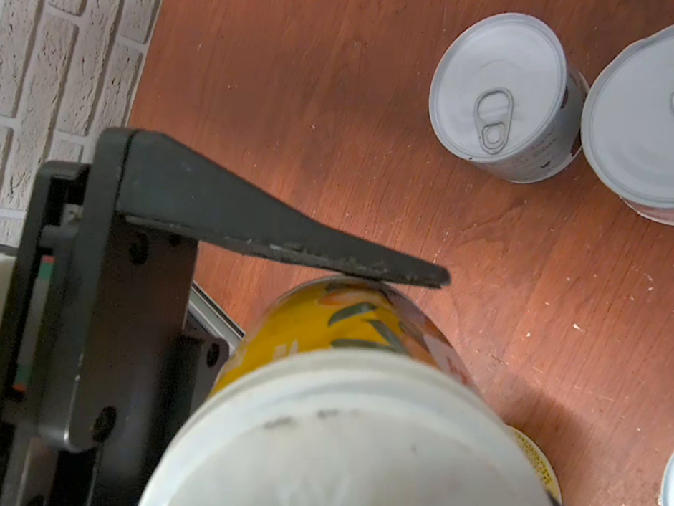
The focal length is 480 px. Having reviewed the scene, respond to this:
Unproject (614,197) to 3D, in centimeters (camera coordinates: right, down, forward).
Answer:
(15.6, -3.0, 26.9)

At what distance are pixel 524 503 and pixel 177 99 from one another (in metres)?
0.595

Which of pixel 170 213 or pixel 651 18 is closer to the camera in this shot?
pixel 170 213

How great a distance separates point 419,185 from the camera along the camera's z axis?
35.3cm

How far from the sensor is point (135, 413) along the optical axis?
13.1cm

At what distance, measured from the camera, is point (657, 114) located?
0.207 metres

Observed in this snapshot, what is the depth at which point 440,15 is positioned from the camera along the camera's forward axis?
0.350 metres

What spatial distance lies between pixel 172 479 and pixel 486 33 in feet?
0.851

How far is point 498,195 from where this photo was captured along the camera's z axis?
1.026 feet

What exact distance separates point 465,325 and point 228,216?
246mm

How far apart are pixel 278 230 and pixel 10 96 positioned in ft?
2.253

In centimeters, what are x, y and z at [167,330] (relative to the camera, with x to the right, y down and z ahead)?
(-4.9, 2.1, 14.0)

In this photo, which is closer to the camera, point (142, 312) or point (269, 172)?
point (142, 312)

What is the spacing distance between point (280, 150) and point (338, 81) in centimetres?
8.4

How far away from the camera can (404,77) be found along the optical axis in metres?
0.368

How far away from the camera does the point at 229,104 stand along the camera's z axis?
51.2 cm

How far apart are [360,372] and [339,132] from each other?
357mm

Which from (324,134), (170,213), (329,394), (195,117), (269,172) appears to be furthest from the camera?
(195,117)

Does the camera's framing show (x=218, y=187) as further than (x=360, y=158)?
No

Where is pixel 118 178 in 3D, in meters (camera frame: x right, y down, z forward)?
(-0.049, -0.016, 0.109)

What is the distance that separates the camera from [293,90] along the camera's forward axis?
44.9 cm

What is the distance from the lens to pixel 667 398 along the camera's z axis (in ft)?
0.811

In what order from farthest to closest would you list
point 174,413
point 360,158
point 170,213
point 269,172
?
point 269,172 → point 360,158 → point 174,413 → point 170,213
